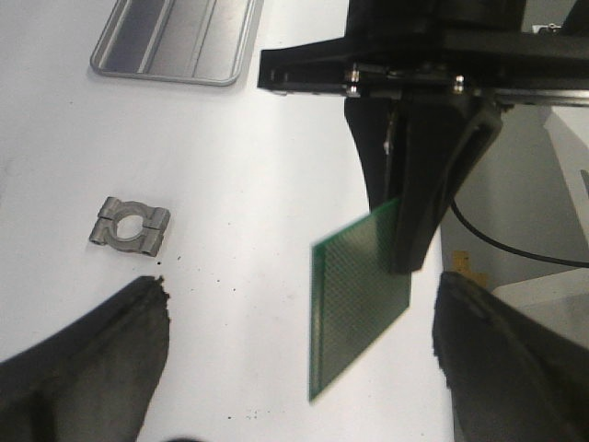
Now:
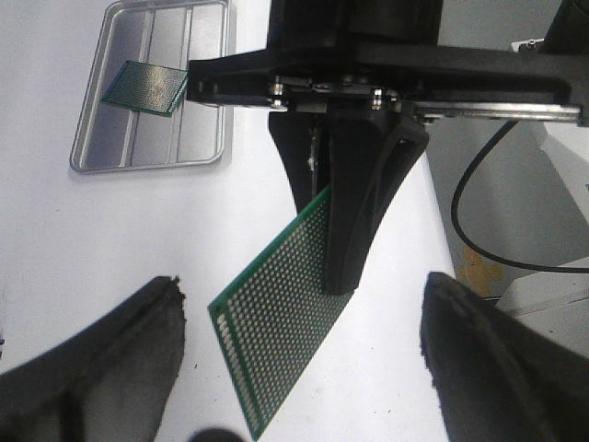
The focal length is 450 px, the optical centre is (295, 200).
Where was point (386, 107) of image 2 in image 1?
moved
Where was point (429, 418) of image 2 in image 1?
[389, 339]
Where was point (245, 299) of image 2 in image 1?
moved
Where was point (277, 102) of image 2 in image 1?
moved
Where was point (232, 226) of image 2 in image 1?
[235, 143]
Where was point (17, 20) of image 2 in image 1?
out of view
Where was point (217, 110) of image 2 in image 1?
[240, 37]
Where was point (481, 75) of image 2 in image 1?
moved
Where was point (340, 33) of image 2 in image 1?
moved
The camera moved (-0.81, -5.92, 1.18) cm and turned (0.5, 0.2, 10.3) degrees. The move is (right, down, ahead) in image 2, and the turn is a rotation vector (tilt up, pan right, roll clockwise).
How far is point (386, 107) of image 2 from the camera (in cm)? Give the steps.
Same point in image 1: it moved, so can't triangulate
Estimated depth ~ 14.8 cm
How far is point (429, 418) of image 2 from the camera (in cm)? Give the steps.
Same point in image 1: (389, 339)
Lens distortion: small
Without the rotation = (389, 339) rotated by (-0.5, -0.2, -10.3) degrees = (411, 324)
Shift in y = 324 - 418 = -94 px
Pixels from centre = 324 - 200 = 124 px
Depth = (focal length * move down - pixels from centre * move ahead) / shift = (450 * (-5.92) - 124 * 1.18) / (-94) = (-2664 - 146.32) / (-94) = -2810.32 / (-94) = 29.9 cm
